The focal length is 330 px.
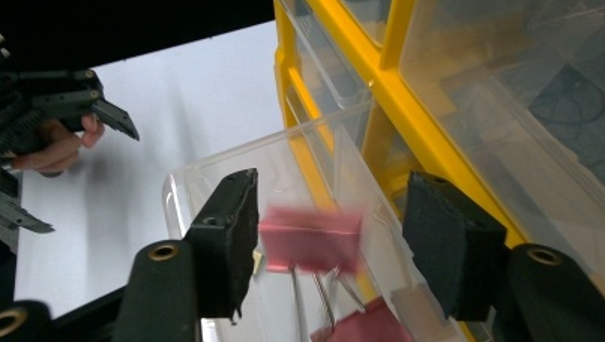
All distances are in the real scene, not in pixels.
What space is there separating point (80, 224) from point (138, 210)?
61 millimetres

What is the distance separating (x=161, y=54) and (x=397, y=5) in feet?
1.461

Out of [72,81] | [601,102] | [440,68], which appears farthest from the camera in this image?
[72,81]

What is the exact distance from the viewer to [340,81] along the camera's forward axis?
0.525 feet

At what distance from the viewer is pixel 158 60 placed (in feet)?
1.519

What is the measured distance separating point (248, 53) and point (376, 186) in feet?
1.300

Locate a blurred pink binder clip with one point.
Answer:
(310, 239)

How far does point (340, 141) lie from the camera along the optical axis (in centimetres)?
15.1

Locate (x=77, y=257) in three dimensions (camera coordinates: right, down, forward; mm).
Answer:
(-224, 86, 320)

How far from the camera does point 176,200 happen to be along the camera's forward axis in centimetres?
12.7

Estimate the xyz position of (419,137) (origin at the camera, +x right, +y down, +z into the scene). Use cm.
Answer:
(4.3, -1.2, 12.0)

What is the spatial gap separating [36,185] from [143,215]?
0.139 metres

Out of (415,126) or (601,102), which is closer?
(601,102)

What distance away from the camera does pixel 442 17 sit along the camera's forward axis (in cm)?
9.9

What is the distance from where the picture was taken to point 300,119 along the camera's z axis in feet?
0.889

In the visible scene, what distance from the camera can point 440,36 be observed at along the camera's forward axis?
102 millimetres

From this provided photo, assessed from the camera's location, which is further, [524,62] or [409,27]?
[409,27]

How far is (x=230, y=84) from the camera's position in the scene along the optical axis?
1.432 ft
